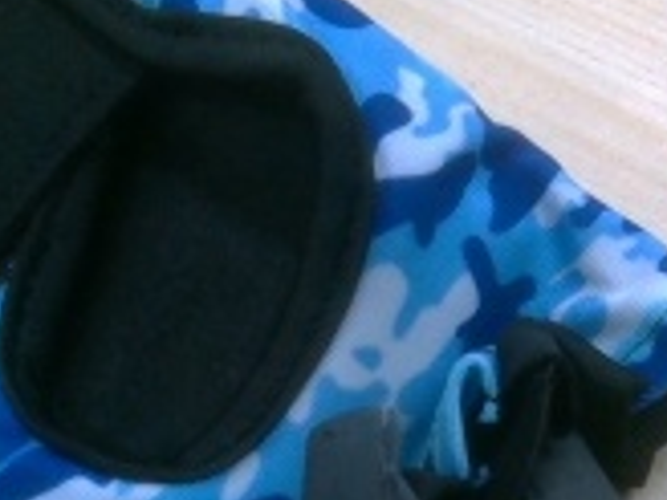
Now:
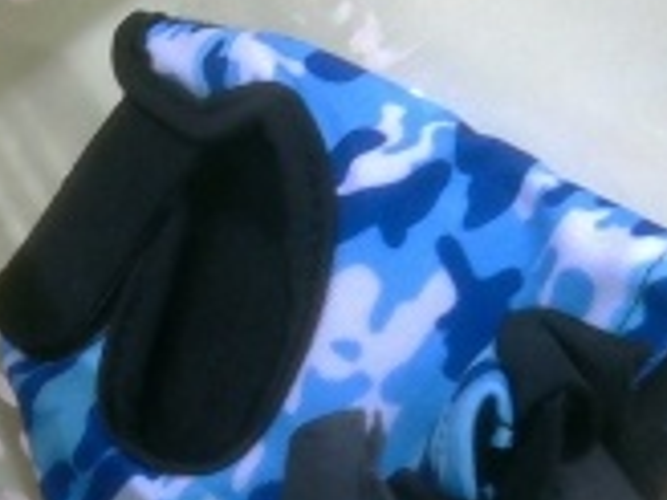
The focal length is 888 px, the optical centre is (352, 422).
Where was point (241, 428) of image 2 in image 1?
moved
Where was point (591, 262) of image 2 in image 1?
moved
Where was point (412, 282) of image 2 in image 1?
moved
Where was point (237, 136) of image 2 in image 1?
moved
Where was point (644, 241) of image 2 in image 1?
moved
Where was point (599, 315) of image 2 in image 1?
moved
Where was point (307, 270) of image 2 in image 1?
moved
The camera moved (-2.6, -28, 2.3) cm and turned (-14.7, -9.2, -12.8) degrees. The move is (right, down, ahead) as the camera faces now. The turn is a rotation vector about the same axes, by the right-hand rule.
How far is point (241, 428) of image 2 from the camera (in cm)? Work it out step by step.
Match in image 1: it moved, so can't triangulate
Estimated depth ≈ 10.5 cm
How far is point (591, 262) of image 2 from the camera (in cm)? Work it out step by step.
Match in image 1: it moved, so can't triangulate
Estimated depth ≈ 8.8 cm
